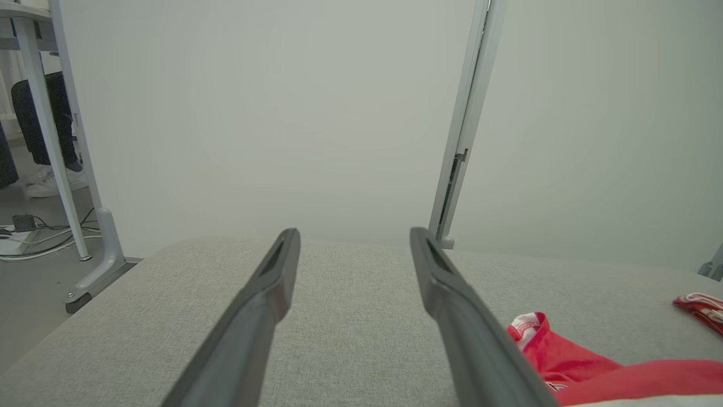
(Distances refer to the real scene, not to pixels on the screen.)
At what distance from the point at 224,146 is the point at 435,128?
544 mm

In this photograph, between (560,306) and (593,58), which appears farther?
(593,58)

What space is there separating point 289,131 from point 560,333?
0.655m

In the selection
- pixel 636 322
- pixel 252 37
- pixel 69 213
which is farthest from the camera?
pixel 69 213

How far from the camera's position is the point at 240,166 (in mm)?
737

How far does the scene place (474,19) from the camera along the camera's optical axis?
620 mm

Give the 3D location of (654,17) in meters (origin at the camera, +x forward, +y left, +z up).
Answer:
(0.615, -0.708, 0.448)

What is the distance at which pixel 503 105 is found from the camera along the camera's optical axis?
697 mm

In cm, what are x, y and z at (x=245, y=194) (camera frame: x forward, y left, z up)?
(76.9, 32.0, 2.4)

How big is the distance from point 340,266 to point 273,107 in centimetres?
46.4

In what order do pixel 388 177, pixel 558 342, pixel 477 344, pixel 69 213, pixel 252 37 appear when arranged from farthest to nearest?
pixel 69 213 → pixel 388 177 → pixel 252 37 → pixel 558 342 → pixel 477 344

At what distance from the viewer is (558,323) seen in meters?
0.328

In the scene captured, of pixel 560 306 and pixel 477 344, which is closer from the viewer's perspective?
pixel 477 344

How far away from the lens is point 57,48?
592mm

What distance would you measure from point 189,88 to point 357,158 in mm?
441

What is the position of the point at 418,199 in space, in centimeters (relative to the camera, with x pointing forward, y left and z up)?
(78.9, -15.9, 1.0)

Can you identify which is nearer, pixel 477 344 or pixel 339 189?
pixel 477 344

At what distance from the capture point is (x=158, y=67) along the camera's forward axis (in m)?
0.630

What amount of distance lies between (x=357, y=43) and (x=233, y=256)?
1.728 feet

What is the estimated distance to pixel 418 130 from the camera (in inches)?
28.15

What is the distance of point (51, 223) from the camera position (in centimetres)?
114.7

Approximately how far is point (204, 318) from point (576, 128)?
2.961ft

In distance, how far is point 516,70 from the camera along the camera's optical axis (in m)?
0.665
